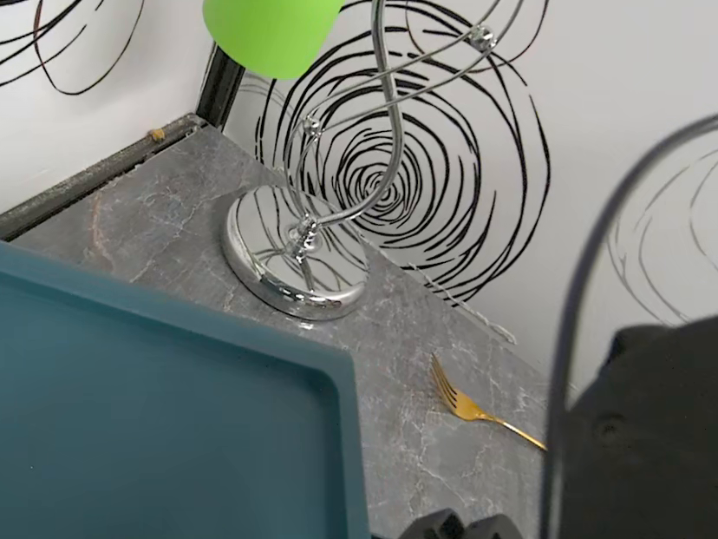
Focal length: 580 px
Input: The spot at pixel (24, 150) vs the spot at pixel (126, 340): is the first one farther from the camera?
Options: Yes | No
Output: Yes
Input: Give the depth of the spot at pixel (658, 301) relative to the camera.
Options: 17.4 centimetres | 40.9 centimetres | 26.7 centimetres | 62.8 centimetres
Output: 62.8 centimetres
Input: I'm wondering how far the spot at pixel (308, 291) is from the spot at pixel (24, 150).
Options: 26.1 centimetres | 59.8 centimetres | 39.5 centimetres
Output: 26.1 centimetres
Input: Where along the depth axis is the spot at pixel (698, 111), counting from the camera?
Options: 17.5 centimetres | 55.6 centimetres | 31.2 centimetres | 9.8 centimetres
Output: 55.6 centimetres
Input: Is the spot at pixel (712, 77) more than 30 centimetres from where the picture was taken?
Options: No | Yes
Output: Yes
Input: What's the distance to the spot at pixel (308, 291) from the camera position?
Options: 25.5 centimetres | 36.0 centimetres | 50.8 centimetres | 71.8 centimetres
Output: 50.8 centimetres
